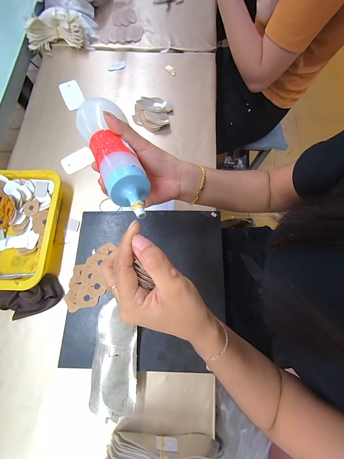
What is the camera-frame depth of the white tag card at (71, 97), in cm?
51.3
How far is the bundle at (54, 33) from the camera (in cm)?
53.4
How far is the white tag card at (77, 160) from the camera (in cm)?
45.7
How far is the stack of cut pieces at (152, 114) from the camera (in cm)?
48.7
